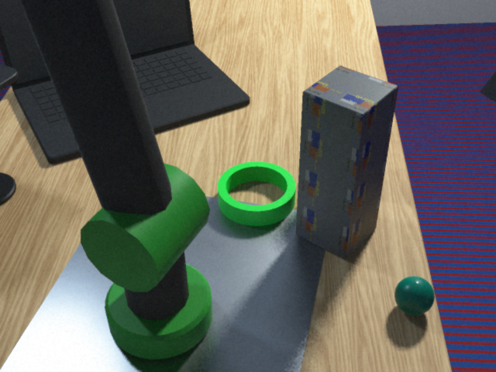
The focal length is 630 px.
Query: width of the ball?
Result: 1.5 in
Query: how long is the box at column 342, row 158
Result: 8.1 in
Query: teleop here, will the box at column 342, row 158 fit between the pads at 3 in open? Yes or no?
Result: no
Query: Range to the roll of tape?
Result: 29.4 in
